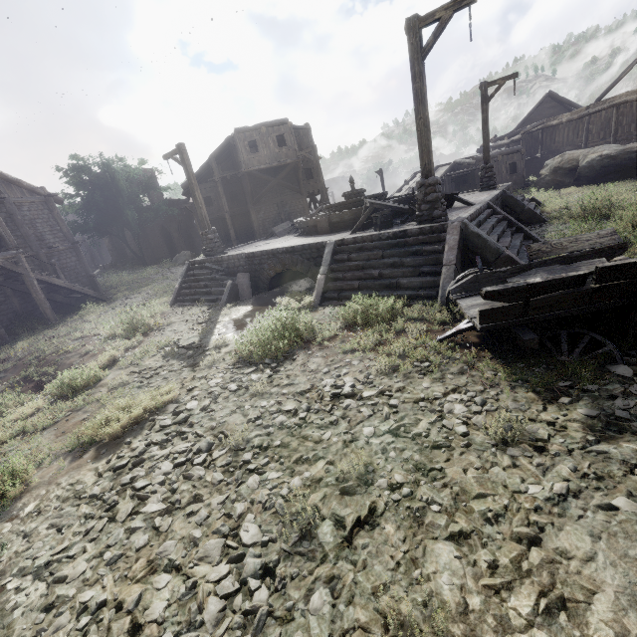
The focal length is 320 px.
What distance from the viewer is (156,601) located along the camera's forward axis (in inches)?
105

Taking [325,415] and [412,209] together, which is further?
[412,209]

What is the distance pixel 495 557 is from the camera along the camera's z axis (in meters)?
2.43

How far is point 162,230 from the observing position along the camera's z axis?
40750mm

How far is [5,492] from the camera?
4.18 m

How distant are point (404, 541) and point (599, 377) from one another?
3.30m

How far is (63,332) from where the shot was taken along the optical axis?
13555mm

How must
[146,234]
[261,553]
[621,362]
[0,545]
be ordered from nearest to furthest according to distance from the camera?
[261,553]
[0,545]
[621,362]
[146,234]

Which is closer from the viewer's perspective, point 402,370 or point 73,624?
point 73,624

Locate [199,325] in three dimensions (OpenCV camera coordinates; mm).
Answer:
(-3793, 238, 10156)

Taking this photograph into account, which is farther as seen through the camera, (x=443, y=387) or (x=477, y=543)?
(x=443, y=387)

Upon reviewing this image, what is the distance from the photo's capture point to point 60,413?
6484mm

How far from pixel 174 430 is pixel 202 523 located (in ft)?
6.68

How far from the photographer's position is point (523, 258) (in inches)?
335

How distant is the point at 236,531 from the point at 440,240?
7511mm

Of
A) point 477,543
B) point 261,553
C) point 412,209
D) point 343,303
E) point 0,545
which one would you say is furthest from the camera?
point 412,209

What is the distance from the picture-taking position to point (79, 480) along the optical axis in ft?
14.3

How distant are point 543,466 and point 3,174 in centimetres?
2545

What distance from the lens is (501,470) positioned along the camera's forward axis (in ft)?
10.2

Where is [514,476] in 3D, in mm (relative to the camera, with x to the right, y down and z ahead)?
(1852, 1494, 3016)

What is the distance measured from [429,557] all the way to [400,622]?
1.64 feet

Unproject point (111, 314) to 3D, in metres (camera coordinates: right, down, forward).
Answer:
(-9.93, -0.22, 15.31)

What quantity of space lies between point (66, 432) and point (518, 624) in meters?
6.81
